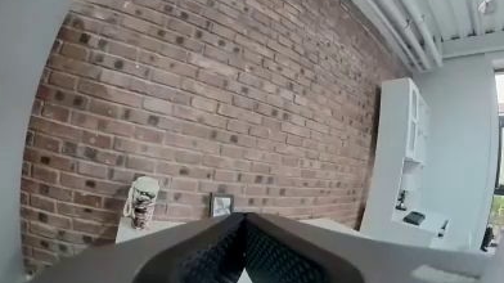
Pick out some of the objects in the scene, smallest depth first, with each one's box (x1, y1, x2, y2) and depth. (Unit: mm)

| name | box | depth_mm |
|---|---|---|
| small picture frame | [210, 193, 234, 217] | 796 |
| white shelving cabinet | [360, 78, 449, 246] | 1179 |

